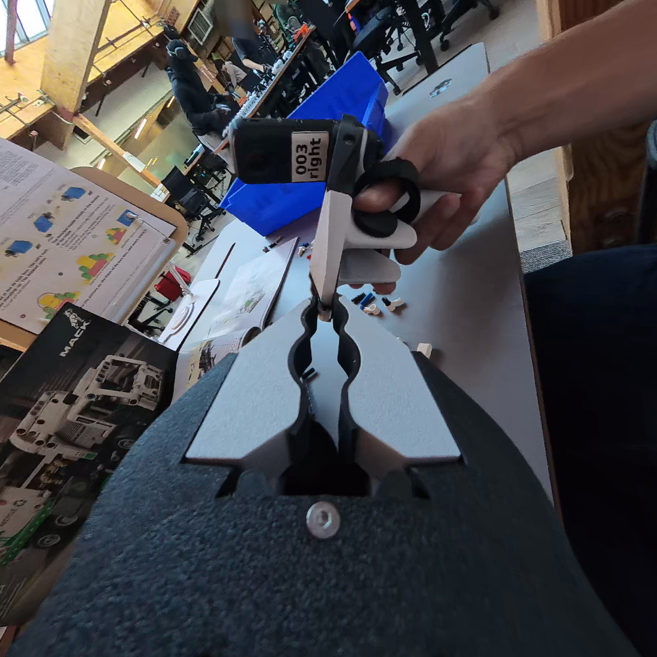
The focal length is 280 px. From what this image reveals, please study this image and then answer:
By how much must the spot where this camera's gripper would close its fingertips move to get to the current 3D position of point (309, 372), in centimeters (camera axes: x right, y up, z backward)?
(-1.9, -5.9, -12.8)

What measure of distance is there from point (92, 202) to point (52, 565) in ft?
1.87

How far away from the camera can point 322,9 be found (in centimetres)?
239.0

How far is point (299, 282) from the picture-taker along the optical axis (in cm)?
39.4

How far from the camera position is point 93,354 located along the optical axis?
39.2 centimetres

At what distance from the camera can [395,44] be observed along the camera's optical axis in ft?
10.13

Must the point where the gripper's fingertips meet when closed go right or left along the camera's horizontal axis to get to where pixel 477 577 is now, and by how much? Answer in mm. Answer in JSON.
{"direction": "right", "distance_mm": 23}

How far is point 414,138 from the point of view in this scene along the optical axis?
0.588 ft

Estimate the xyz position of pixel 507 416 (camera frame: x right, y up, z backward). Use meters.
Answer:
(0.104, -0.051, -0.160)

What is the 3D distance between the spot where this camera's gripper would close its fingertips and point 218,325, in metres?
0.39

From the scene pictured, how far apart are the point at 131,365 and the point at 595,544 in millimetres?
557

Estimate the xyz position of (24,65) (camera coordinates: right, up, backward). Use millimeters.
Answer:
(-5093, 4415, -4622)

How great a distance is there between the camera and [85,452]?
37.5cm

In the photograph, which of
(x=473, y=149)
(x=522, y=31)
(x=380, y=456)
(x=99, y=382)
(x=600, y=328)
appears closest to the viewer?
(x=380, y=456)

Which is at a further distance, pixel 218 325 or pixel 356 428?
pixel 218 325

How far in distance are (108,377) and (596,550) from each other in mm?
562

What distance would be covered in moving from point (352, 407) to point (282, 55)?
4897mm

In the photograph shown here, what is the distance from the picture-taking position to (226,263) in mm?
669

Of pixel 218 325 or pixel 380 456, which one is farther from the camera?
pixel 218 325

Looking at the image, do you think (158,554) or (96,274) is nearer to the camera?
(158,554)

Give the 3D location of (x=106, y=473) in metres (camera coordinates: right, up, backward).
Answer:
(-0.314, -0.204, -0.389)

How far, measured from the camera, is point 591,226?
0.77 m

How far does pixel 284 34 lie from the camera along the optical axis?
12.537 ft

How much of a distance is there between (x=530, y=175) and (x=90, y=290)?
152.2cm

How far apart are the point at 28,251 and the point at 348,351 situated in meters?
0.65

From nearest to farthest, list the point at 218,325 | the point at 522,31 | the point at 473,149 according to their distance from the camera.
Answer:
the point at 473,149
the point at 218,325
the point at 522,31

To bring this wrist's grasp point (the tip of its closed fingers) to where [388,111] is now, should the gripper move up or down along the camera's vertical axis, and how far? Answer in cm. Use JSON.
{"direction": "up", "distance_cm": 39.0}
